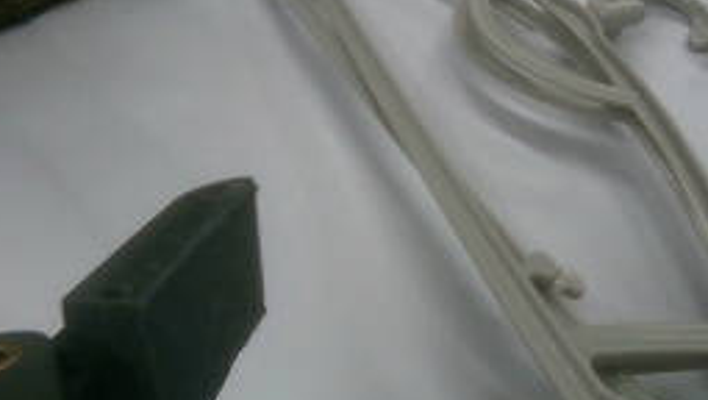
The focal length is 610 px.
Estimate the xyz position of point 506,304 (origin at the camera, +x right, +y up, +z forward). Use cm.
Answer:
(3.9, -2.7, 15.2)

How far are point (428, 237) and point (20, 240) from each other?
15.3 cm

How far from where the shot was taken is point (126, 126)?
0.282 meters

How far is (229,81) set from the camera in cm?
29.5

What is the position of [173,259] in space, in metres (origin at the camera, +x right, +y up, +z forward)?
(-0.021, -0.007, 0.076)

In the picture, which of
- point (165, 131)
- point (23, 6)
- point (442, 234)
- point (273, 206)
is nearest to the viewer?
point (442, 234)

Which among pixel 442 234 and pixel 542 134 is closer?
pixel 442 234

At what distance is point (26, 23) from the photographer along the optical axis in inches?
13.91

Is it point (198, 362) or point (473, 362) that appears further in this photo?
point (473, 362)

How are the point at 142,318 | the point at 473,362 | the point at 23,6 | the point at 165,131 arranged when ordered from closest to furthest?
the point at 142,318
the point at 473,362
the point at 165,131
the point at 23,6

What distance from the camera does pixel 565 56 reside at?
0.272m

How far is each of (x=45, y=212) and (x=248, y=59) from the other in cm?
11.3

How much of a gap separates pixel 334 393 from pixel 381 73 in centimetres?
12.0

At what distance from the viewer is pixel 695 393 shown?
168mm

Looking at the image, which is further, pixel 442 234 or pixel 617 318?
pixel 442 234

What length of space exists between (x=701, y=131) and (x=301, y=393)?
0.187 meters

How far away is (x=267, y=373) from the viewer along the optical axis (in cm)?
19.3

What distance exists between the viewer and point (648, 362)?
14.1cm

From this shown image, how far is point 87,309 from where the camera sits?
0.069 meters

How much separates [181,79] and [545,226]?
0.614ft

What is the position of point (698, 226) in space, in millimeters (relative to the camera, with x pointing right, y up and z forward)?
(118, -9, 194)

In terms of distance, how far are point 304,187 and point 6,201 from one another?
0.390 ft

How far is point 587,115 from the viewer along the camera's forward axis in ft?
0.748
